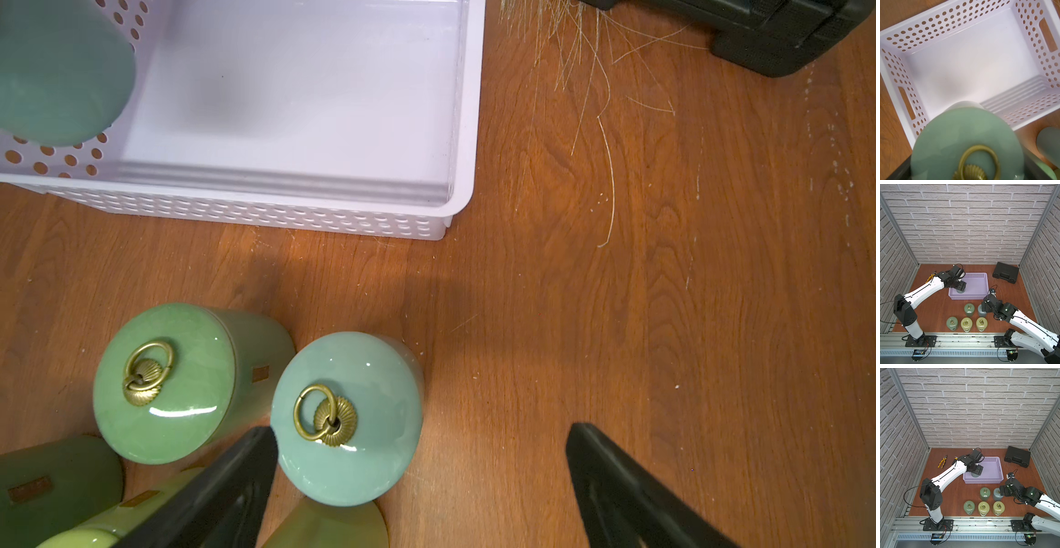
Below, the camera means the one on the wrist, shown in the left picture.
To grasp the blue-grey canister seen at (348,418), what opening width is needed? 0.078 metres, roughly.
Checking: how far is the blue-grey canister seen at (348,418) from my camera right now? About 0.148 metres from the camera.
